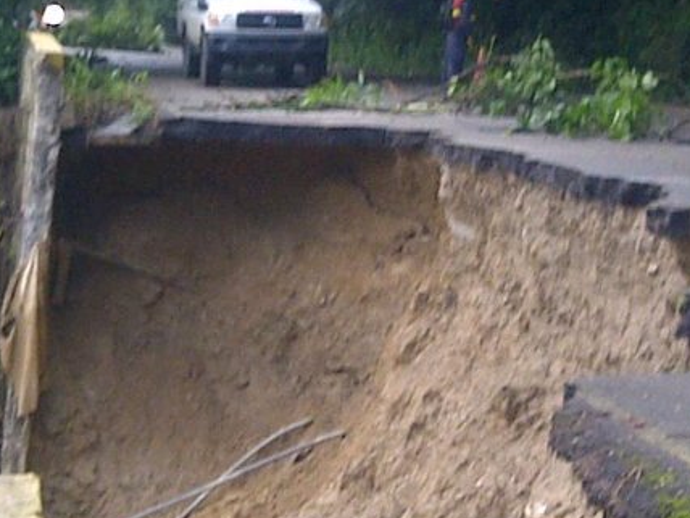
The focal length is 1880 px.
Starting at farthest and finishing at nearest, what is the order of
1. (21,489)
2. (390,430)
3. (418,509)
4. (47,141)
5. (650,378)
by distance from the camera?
(47,141) → (390,430) → (418,509) → (650,378) → (21,489)

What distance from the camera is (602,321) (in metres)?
11.8

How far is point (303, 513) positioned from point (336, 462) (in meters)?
1.33

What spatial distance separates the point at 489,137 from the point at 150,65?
16.1 m

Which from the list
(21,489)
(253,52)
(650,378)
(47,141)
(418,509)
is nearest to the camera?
(21,489)

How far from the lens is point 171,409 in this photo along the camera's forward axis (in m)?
17.3

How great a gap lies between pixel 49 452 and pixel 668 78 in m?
13.8

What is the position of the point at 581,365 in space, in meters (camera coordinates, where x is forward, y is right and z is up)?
(11.98, 1.51, -0.68)

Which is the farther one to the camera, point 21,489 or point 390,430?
point 390,430

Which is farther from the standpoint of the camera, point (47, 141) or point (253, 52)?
point (253, 52)

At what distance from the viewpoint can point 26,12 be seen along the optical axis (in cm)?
2486

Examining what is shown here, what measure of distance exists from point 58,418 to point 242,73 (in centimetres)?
1236

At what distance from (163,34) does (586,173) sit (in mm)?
33012

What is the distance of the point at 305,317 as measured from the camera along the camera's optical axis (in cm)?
1775

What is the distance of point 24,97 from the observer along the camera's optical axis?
2050 centimetres

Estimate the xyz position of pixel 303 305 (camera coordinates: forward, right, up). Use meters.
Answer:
(17.83, -0.39, -0.44)

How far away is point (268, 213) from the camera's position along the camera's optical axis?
736 inches

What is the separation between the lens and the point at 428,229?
16.7 m

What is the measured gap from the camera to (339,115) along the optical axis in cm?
1879

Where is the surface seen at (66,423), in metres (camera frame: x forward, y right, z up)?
(17.04, -2.51, -1.49)

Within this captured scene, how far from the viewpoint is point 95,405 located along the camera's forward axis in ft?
56.8

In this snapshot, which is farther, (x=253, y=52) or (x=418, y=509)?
(x=253, y=52)

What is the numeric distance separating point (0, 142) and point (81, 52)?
5260 millimetres
